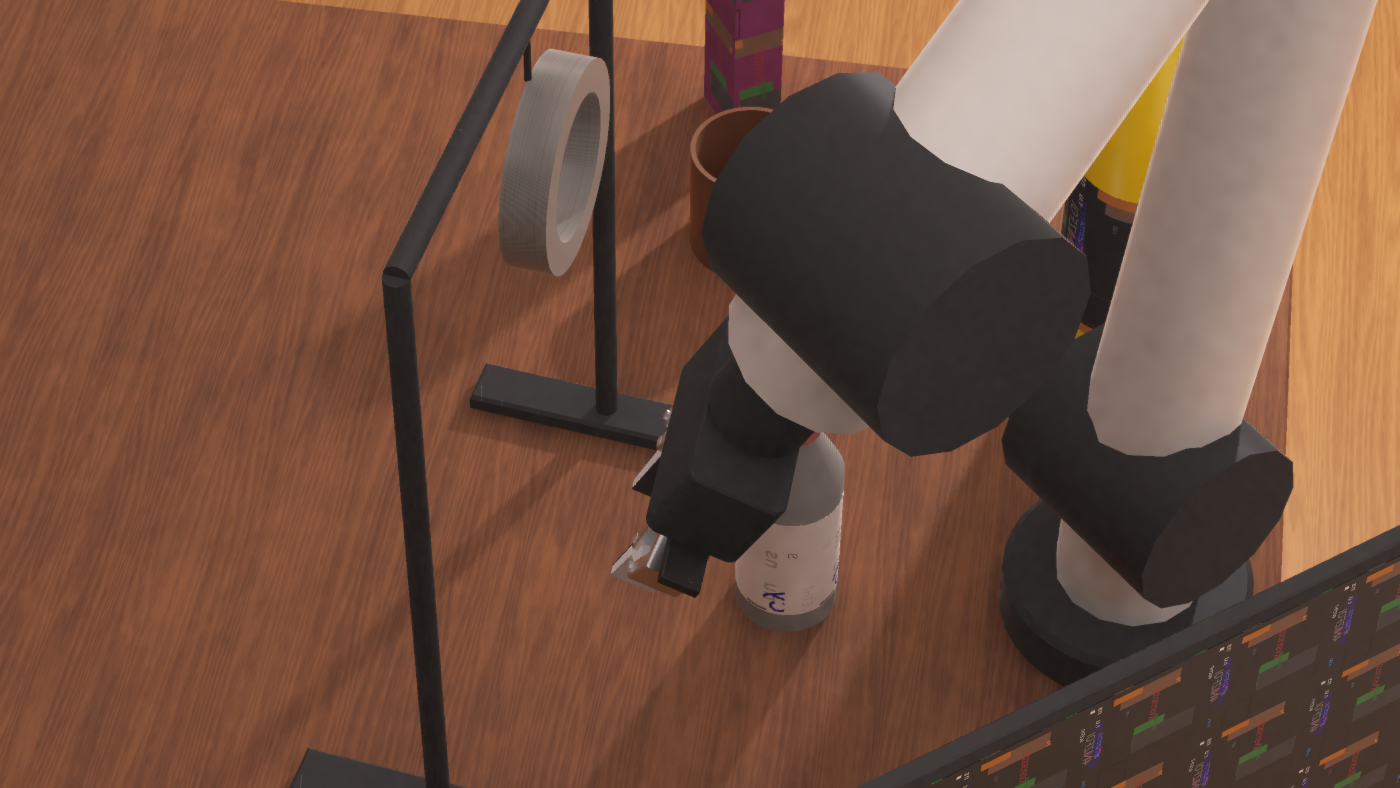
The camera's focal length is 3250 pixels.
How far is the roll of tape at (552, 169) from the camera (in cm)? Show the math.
True span ≈ 10.8 cm
Edge pixels: (532, 271), (575, 53)
Span in pixels = √((575 - 532)² + (271 - 53)²) = 222 px
Distance from the camera = focal length · true span / span in pixels = 3250 · 10.8 / 222 = 158.1 cm
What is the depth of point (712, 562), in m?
1.84
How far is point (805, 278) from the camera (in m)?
1.25
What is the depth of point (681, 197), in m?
2.04
